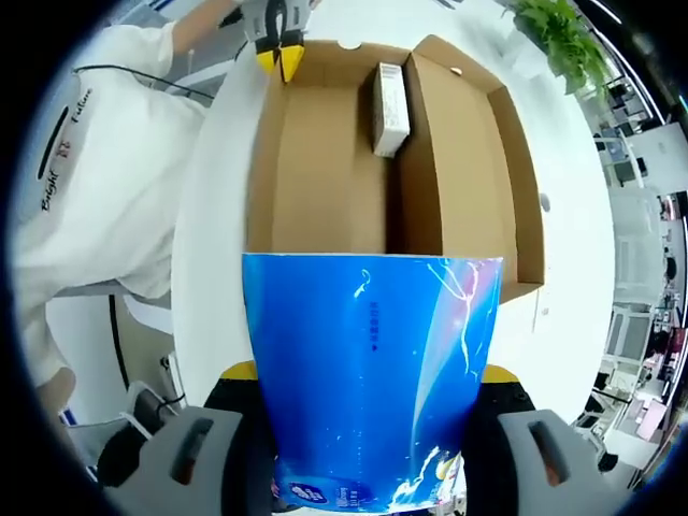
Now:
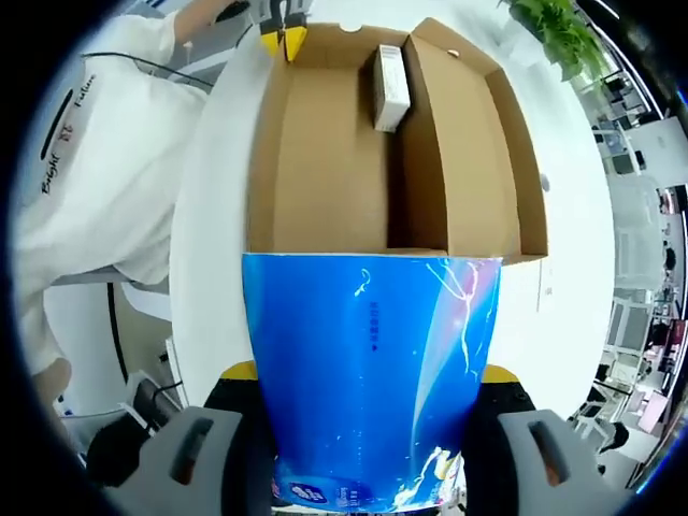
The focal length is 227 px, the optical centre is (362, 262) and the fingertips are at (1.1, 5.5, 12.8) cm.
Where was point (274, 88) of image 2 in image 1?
[271, 108]
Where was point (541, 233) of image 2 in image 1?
[538, 260]
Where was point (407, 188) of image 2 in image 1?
[405, 215]
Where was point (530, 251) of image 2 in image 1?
[527, 279]
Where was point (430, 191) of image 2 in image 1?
[427, 218]
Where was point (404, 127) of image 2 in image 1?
[403, 153]
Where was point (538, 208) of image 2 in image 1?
[536, 229]
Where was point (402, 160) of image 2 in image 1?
[400, 187]
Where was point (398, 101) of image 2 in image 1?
[397, 128]
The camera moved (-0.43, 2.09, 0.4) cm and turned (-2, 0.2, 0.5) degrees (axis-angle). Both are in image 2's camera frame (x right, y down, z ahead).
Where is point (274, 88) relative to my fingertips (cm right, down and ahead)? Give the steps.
Match in image 1: (271, 108)
Lens distortion: too large to triangulate
Depth by eye ≈ 16.9 cm
Right of the camera ≈ -9.0 cm
Down from the camera ≈ -17.8 cm
From the fingertips = (right, down, depth) − fingertips = (-9.0, -17.8, 16.9) − (1.1, 5.5, 12.8) = (-10.1, -23.3, 4.1) cm
If I closed now, would that point be between the fingertips? no
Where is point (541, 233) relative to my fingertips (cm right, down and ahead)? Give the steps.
Match in image 1: (538, 260)
Lens distortion: too large to triangulate
Depth by eye ≈ 21.2 cm
Right of the camera ≈ 21.9 cm
Down from the camera ≈ -3.5 cm
From the fingertips = (right, down, depth) − fingertips = (21.9, -3.5, 21.2) − (1.1, 5.5, 12.8) = (20.8, -9.0, 8.4) cm
If I closed now, would that point be between the fingertips? no
